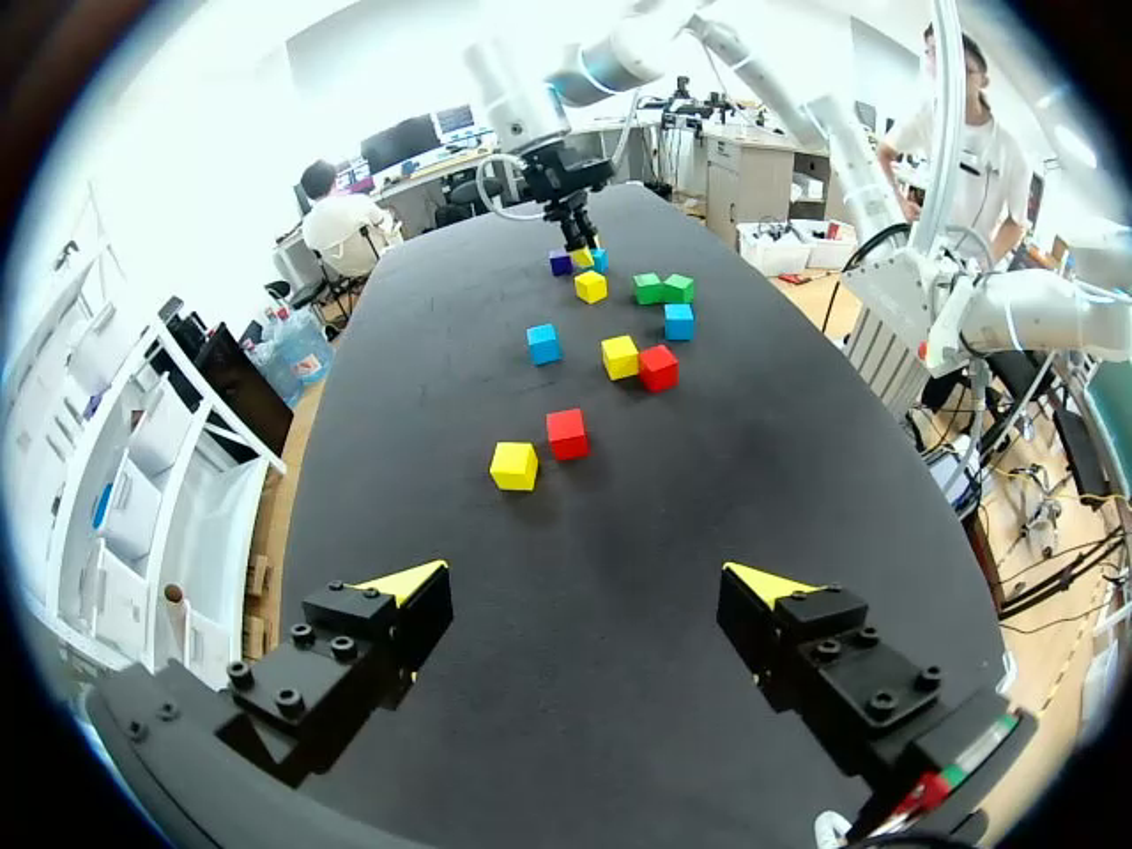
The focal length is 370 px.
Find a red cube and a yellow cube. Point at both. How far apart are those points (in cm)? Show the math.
Red cube: at (563, 425), depth: about 31.9 cm
Yellow cube: at (517, 460), depth: about 30.2 cm
Offset across the image: about 4.7 cm
Depth offset = 31.9 - 30.2 = 1.7 cm
Straight-line distance = sqrt(offset across the image^2 + depth offset^2) = sqrt(4.7^2 + 1.7^2) = 5.0 cm
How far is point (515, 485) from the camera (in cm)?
31.0
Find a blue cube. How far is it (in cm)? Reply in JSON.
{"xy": [540, 336], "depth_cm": 39.6}
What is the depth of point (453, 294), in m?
0.553
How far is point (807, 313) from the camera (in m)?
1.556
